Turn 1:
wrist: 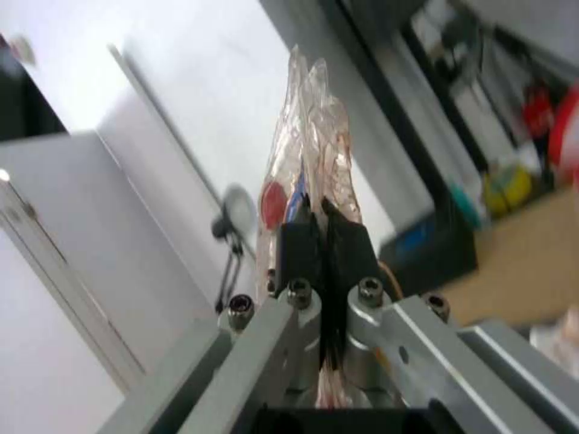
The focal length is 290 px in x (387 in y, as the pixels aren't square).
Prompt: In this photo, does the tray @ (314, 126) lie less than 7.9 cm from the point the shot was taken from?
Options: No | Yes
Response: No

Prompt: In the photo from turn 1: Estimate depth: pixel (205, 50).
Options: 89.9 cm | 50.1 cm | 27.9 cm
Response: 89.9 cm

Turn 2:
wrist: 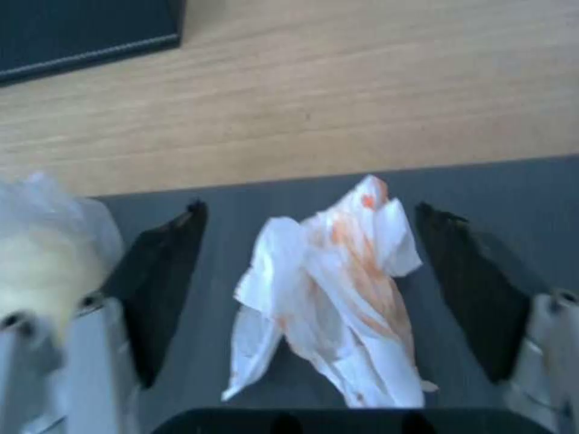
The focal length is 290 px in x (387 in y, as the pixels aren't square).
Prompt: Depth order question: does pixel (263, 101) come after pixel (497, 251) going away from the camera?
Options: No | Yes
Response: Yes

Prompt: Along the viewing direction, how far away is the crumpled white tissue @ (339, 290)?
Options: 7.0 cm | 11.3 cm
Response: 11.3 cm

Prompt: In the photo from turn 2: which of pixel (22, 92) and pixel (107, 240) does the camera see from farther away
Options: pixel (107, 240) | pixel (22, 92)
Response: pixel (22, 92)

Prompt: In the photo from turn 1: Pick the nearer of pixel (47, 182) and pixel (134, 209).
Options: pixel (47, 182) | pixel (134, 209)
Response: pixel (47, 182)

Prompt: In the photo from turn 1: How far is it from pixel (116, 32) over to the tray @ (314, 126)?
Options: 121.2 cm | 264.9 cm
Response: 121.2 cm

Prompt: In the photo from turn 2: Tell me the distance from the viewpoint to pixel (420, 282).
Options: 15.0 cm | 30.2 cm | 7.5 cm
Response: 15.0 cm

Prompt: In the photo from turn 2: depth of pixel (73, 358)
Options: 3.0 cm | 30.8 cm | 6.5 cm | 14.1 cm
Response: 6.5 cm

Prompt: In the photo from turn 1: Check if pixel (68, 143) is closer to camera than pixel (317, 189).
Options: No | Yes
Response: No

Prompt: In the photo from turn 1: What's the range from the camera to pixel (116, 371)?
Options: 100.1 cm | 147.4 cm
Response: 100.1 cm

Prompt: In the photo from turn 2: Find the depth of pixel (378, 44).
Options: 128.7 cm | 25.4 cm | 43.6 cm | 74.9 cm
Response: 25.4 cm

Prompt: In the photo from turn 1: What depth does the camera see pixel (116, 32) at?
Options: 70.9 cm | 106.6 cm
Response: 106.6 cm

